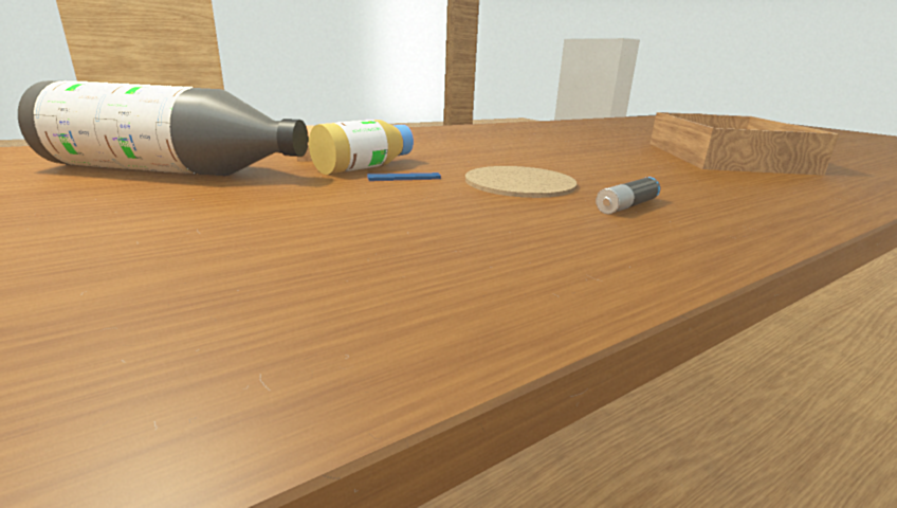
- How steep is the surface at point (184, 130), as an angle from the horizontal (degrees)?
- 79 degrees
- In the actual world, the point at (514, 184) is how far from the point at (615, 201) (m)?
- 0.090 m
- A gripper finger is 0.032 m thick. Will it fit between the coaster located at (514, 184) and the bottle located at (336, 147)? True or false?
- True
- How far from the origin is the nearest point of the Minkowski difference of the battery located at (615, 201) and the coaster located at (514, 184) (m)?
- 0.039 m
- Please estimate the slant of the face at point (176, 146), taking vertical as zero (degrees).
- 10 degrees
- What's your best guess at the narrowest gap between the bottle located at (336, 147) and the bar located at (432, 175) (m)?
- 0.018 m
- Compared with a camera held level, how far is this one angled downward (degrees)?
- 23 degrees
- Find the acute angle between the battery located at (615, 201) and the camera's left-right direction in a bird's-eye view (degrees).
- 42 degrees
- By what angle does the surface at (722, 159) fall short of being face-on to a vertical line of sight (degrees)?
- 90 degrees
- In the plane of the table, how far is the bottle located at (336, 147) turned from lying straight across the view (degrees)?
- 46 degrees
